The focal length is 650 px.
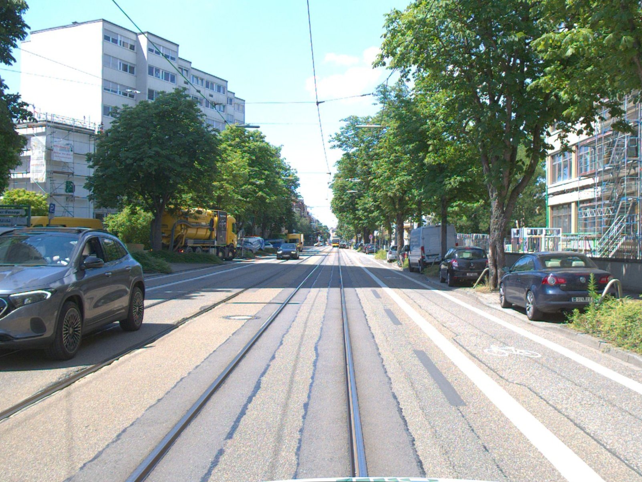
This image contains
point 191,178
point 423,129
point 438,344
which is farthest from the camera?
point 191,178

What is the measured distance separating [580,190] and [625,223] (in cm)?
786

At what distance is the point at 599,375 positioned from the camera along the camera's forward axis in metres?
7.79

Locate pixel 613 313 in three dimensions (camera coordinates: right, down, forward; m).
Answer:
(5.02, 1.18, 10.91)

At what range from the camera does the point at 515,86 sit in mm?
19927

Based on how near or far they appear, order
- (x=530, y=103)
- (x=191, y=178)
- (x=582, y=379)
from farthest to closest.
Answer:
(x=191, y=178) > (x=530, y=103) > (x=582, y=379)

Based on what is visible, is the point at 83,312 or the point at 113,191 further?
the point at 113,191

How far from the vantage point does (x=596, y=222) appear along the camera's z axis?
1603 inches

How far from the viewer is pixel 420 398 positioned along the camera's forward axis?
20.9 feet

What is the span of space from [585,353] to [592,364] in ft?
2.95

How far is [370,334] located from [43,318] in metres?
4.96

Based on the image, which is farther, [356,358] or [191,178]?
[191,178]

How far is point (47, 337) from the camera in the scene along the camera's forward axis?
8392 millimetres

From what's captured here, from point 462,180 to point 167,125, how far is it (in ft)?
69.3

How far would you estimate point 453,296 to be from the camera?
19.7 m

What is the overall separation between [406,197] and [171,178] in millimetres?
16200

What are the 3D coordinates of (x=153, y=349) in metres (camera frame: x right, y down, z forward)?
(-2.34, 1.44, 9.18)

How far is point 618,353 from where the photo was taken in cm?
940

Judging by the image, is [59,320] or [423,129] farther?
[423,129]

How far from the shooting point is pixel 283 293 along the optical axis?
1890 cm

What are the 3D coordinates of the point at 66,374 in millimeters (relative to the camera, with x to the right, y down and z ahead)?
(-2851, 1431, 7438)

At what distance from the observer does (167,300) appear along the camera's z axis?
17.1m

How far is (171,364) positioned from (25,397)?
2.01m
